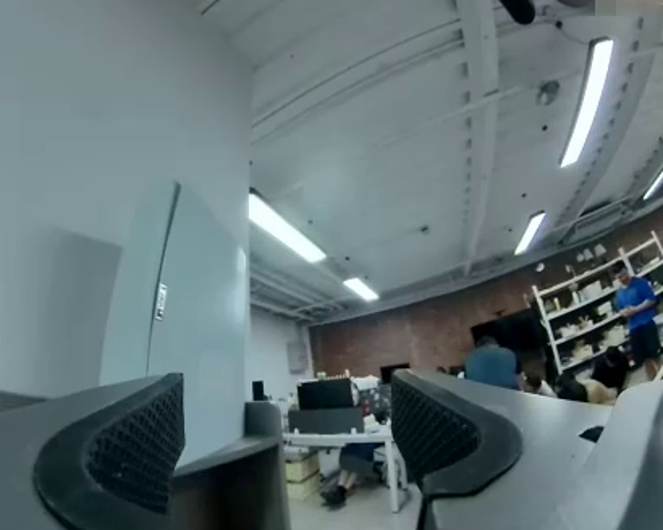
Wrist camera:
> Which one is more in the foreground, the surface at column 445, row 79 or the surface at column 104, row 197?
surface at column 104, row 197
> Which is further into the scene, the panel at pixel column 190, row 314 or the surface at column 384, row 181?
surface at column 384, row 181
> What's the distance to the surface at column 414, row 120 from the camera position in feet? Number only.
5.4
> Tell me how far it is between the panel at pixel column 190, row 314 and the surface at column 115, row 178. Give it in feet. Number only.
0.9
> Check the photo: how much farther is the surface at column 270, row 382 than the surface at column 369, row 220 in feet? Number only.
3.2
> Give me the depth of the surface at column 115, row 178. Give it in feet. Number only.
0.9
